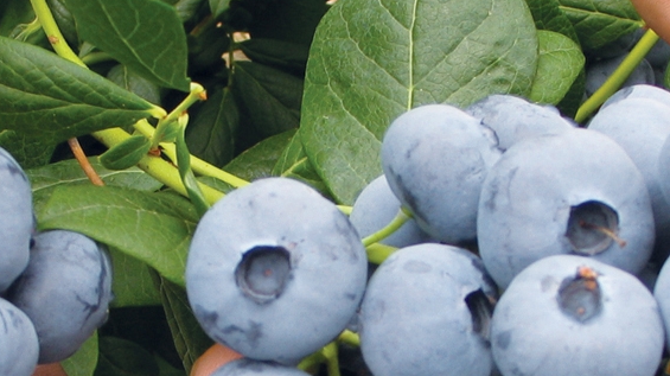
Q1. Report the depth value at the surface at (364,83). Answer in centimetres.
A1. 23

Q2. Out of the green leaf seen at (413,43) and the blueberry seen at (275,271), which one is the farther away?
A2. green leaf

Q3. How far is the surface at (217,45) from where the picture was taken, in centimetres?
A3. 30

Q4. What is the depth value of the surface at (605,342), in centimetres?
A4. 18

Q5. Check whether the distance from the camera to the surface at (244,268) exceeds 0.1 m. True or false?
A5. true

